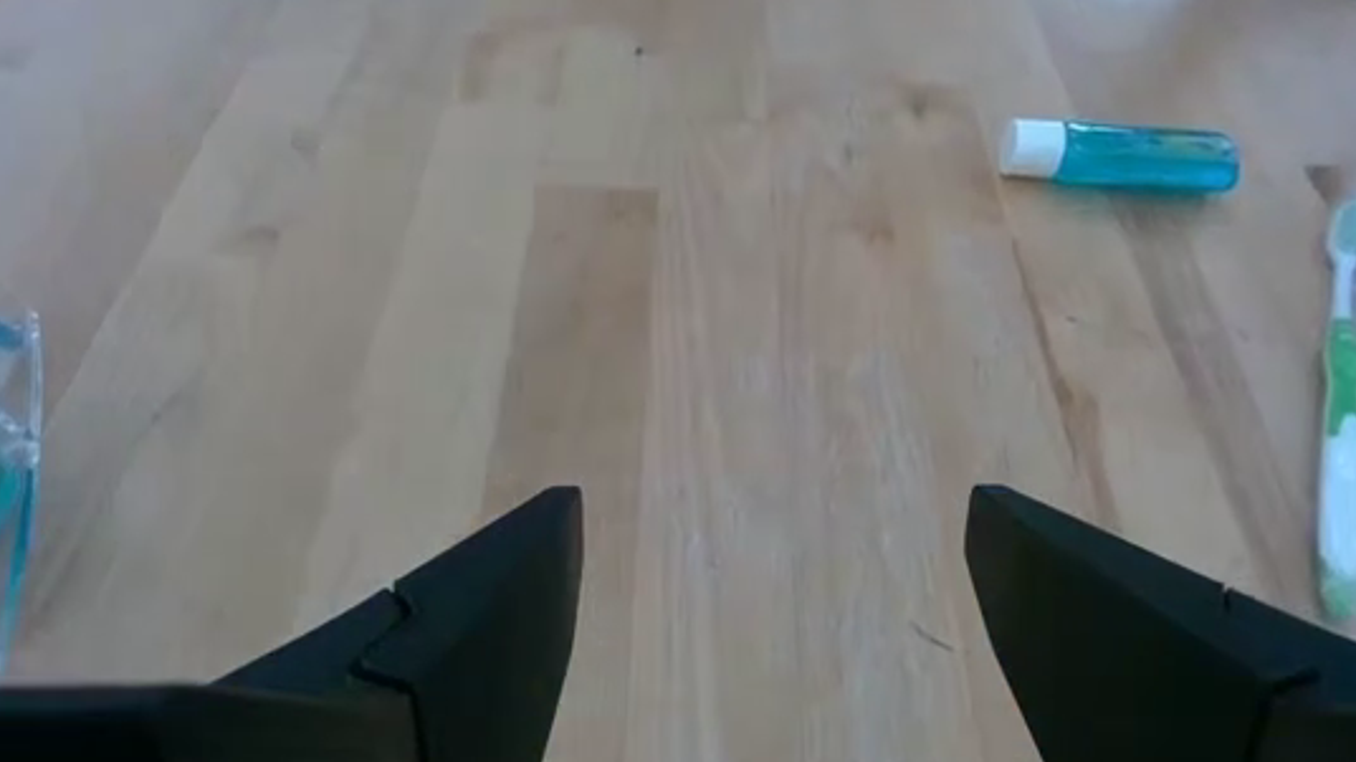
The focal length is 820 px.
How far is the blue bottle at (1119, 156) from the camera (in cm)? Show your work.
Real size: about 9.3 cm
Endpoints: (1000, 147), (1237, 165)
Size in the image = sqrt((1237 - 1000)^2 + (165 - 147)^2) = 238 px
Depth = focal length * real size / size in the image = 820 * 9.3 / 238 = 32.0 cm
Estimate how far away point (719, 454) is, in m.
0.26
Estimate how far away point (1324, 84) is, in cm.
38.8
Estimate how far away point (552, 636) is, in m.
0.09
